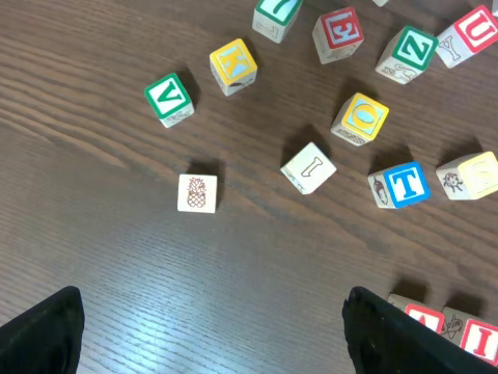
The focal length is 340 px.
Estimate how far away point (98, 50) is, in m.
0.311
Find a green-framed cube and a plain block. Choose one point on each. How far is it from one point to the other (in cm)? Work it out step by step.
Green-framed cube: at (168, 97), depth ≈ 27.4 cm
Plain block: at (308, 169), depth ≈ 26.6 cm
Offset across the image ≈ 12.7 cm
Depth offset = 27.4 − 26.6 = 0.8 cm
Total distance = √(offset across the image² + depth offset²) = √(12.7² + 0.8²) = 12.7 cm
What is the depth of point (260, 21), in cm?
28.5
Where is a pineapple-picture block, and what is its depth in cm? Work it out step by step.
Location: (198, 186)
Edges: (179, 192), (216, 194)
Apparent size = √((216 − 179)² + (194 − 192)²) = 37 px
Actual size ≈ 3.0 cm
Depth = focal length × actual size / apparent size = 340 × 3.0 / 37 = 27.6 cm
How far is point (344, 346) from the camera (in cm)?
28.9
